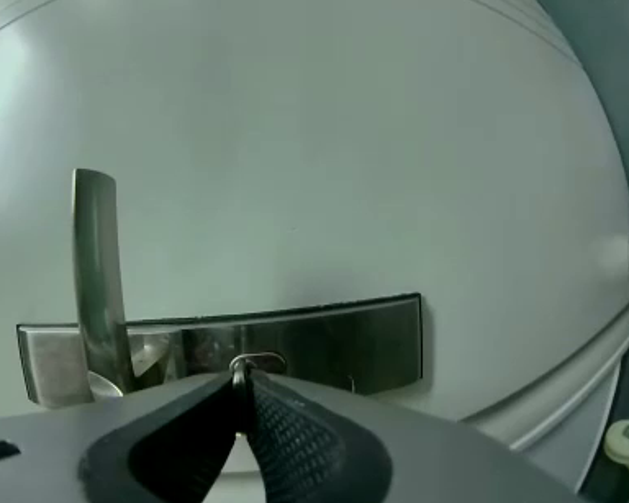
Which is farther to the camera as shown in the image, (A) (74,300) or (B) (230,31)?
(B) (230,31)

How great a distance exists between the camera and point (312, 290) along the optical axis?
6.85 inches

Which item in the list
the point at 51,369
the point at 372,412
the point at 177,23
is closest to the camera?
the point at 372,412

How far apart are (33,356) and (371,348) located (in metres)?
0.259

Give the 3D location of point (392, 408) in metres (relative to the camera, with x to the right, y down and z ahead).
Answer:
(0.028, 0.051, 0.076)

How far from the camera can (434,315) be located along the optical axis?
0.657 feet

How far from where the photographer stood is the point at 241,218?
0.165m

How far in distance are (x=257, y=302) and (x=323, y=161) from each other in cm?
11.5

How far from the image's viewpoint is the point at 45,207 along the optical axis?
0.122 meters

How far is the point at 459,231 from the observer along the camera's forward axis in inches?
8.49

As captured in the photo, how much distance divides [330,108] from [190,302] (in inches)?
7.38

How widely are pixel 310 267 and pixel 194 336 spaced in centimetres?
9.1

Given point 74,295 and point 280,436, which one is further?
point 74,295

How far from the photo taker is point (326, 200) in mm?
184

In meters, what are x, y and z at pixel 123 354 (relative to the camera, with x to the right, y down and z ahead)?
(-0.088, 0.051, 0.090)

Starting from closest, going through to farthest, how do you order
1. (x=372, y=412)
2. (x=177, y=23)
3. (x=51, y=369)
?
(x=372, y=412)
(x=51, y=369)
(x=177, y=23)

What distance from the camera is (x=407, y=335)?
0.602 ft

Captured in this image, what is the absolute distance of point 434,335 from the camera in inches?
7.83

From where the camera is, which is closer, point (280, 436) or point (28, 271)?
point (280, 436)

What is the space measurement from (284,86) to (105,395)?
0.246 meters

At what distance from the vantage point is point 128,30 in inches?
6.01

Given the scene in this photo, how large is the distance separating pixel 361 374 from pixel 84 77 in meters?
0.351

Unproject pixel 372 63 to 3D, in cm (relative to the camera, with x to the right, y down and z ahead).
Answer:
(6.6, -18.1, 21.5)
